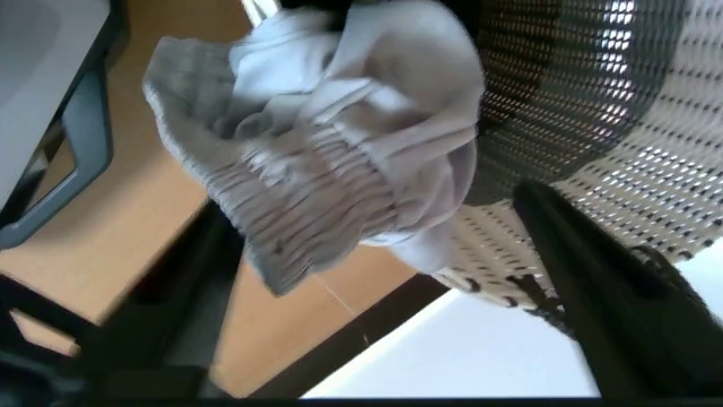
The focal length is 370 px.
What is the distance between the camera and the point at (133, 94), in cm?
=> 51.2 cm
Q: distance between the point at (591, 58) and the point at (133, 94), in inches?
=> 23.4 in
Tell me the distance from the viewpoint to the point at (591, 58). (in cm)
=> 44.1 cm
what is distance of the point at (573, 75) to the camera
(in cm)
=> 45.5 cm
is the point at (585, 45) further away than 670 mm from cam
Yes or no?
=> no
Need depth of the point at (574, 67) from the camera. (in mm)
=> 453 mm
